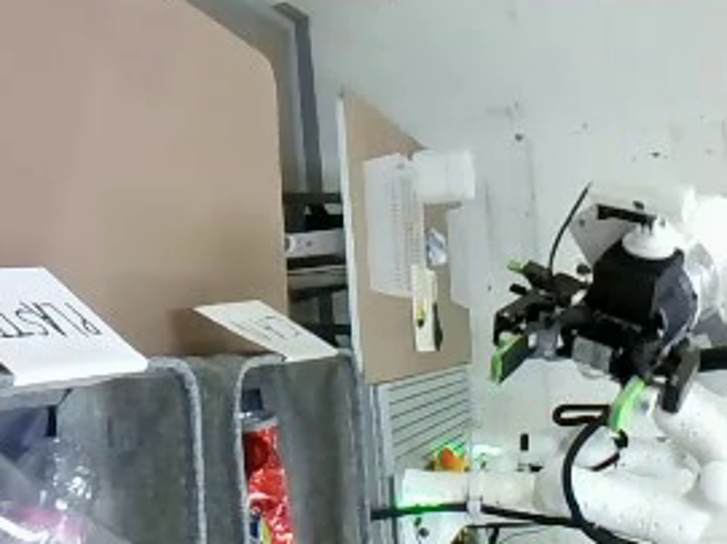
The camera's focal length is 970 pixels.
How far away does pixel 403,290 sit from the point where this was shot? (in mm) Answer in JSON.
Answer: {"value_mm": 1339}
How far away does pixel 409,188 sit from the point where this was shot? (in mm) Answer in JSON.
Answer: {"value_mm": 1361}
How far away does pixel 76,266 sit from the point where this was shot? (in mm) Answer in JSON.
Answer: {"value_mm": 644}
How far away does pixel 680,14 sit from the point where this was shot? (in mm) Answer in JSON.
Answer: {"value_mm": 2508}
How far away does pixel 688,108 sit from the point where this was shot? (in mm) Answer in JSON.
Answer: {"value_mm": 2484}
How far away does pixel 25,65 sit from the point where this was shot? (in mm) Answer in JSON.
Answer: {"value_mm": 616}
